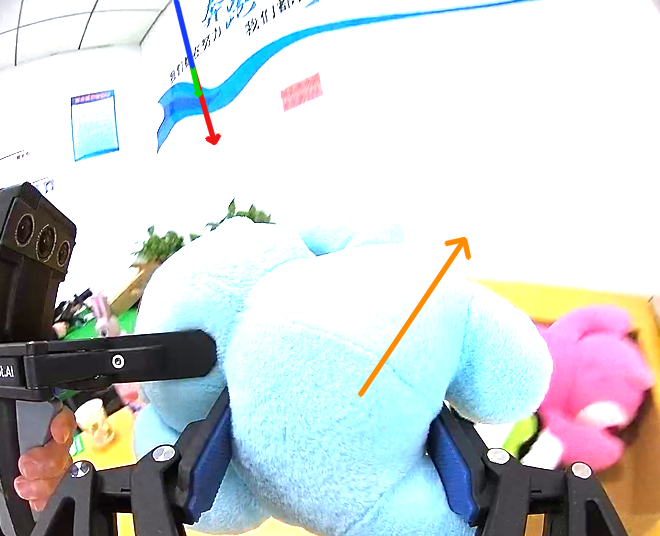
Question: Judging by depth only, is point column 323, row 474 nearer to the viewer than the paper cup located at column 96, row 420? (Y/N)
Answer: Y

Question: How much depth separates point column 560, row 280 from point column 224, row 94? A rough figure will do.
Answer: About 64 centimeters further away.

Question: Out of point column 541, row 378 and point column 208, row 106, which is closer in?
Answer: Closer: point column 541, row 378

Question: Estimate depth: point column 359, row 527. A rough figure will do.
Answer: Point column 359, row 527 sits about 7 centimeters away.

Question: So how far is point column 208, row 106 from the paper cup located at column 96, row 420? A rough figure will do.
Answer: Somewhere around 157 centimeters.

